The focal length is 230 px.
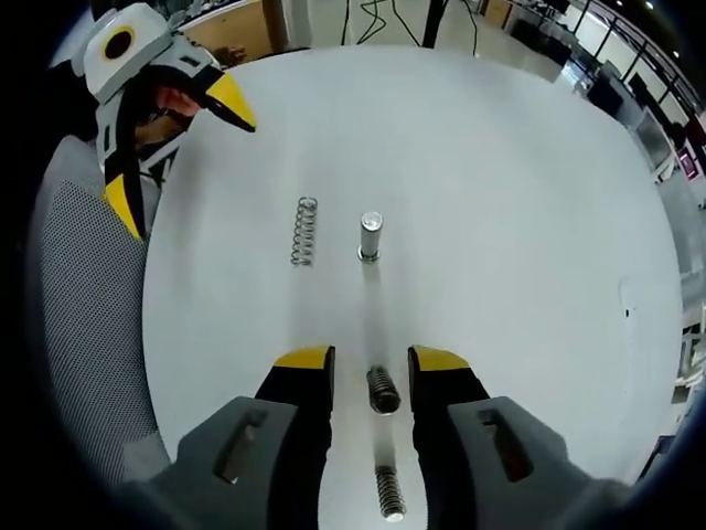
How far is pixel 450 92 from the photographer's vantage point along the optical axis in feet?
0.882

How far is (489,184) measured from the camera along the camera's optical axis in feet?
0.707

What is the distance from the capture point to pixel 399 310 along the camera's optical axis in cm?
17.0

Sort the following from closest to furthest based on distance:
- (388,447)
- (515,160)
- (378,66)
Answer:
(388,447) → (515,160) → (378,66)

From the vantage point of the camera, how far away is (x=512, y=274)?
18.2 centimetres

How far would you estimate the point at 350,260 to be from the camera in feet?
0.600

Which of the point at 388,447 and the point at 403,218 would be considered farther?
the point at 403,218

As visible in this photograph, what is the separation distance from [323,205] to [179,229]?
0.158 m

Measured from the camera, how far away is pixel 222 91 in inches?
4.17

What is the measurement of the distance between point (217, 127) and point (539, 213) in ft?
1.380

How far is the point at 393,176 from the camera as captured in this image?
0.212 metres

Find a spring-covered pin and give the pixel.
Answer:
(383, 389)

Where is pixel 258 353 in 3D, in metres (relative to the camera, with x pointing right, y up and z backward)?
(-0.079, -0.075, -0.155)

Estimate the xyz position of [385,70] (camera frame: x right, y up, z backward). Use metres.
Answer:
(0.036, 0.292, -0.285)

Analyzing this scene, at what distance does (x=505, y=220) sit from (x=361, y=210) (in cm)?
14.4

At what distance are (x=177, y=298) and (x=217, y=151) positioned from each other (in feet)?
0.574

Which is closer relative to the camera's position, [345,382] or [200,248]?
[345,382]

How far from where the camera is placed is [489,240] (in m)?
0.193
